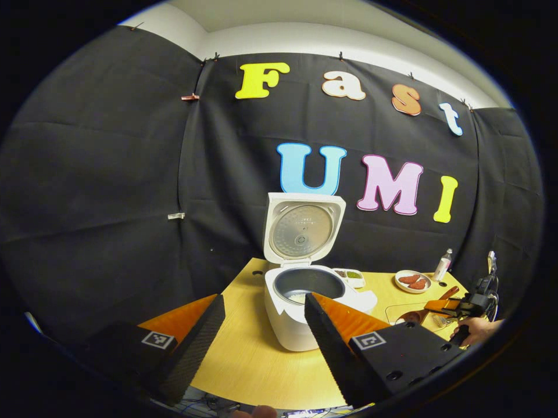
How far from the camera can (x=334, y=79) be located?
0.73 m

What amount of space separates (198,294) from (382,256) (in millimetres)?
1075

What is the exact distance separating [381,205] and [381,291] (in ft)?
1.50

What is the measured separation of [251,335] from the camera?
39.4cm

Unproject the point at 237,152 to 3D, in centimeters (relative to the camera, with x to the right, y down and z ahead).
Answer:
(-20.2, -32.3, 87.1)

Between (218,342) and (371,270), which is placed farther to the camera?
(371,270)

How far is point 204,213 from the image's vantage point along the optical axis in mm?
924

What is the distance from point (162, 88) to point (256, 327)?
3.908 feet

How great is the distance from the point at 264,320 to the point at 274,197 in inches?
16.61

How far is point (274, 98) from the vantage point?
803 mm

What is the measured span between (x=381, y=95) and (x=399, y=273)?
1.06 m

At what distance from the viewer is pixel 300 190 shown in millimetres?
883

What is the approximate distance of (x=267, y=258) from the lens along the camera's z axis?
0.54m

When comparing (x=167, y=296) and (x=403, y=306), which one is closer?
(x=403, y=306)

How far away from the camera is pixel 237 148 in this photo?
86.8cm

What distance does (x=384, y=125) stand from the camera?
75.0cm

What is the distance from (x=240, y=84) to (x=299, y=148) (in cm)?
54.4

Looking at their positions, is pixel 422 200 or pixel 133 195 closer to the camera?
pixel 133 195

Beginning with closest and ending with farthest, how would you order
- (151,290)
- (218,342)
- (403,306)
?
(218,342) < (403,306) < (151,290)

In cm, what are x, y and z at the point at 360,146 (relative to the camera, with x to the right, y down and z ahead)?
(40.1, -34.5, 80.2)

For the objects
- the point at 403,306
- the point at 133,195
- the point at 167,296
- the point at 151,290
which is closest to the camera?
the point at 403,306

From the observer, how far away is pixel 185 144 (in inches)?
33.36

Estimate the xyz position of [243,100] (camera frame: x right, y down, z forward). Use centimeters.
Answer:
(-17.4, -65.3, 81.5)
